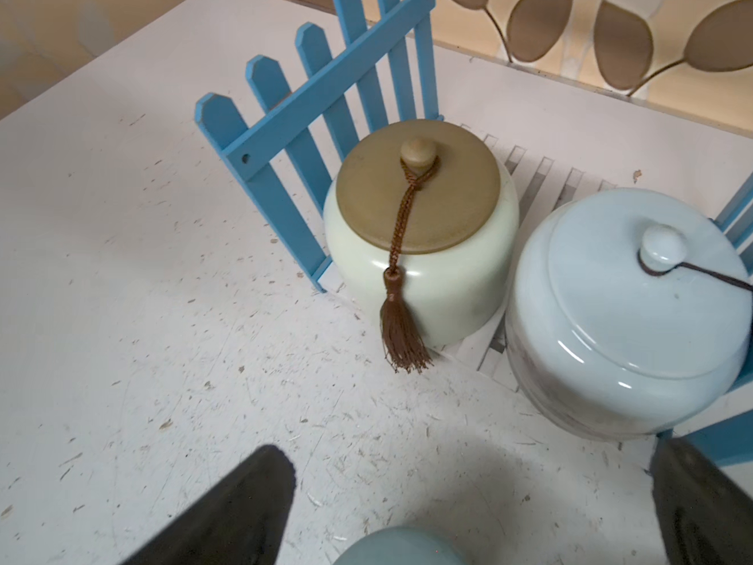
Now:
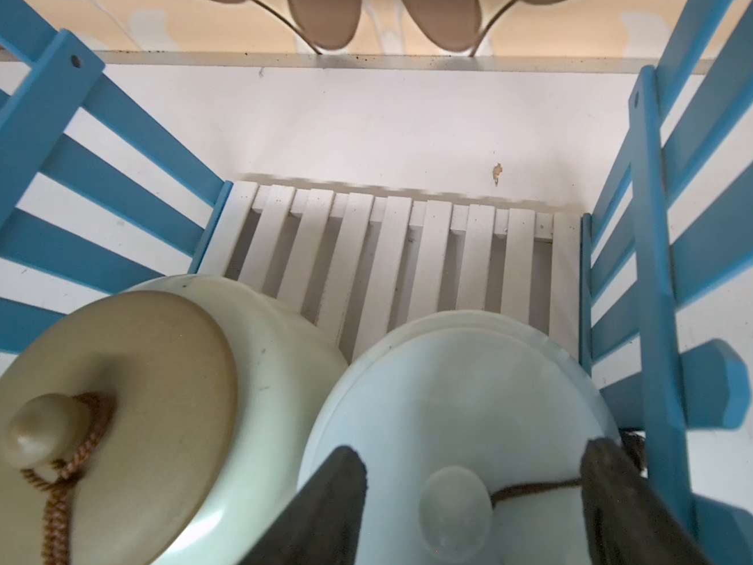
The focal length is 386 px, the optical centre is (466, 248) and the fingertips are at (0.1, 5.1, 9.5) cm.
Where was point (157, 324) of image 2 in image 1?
[462, 137]
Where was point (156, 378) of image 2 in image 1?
[461, 161]
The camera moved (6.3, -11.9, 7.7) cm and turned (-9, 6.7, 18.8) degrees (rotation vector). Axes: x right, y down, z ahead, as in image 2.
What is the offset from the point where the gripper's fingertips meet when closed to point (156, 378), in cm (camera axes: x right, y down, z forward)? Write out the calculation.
Same point in image 1: (461, 161)
Lens distortion: small
Without the rotation = (461, 161) rotated by (9, -6.7, -18.8) degrees = (375, 108)
Parallax in y = 108 - 378 = -270 px
Pixels from centre = 108 - 248 = -140 px
Depth = (focal length · move down - pixels from centre · move ahead) / parallax = (386 · (-11.9) - (-140) · 7.7) / (-270) = (-4593.4 - (-1078)) / (-270) = -3515.4 / (-270) = 13.0 cm
Right of the camera ≈ -10.5 cm
Down from the camera ≈ 4.1 cm
Offset = (right, down, depth) - fingertips = (-10.5, 4.1, 13.0) - (0.1, 5.1, 9.5) = (-10.6, -1.0, 3.5) cm
Would closing now pinch that exact spot? no
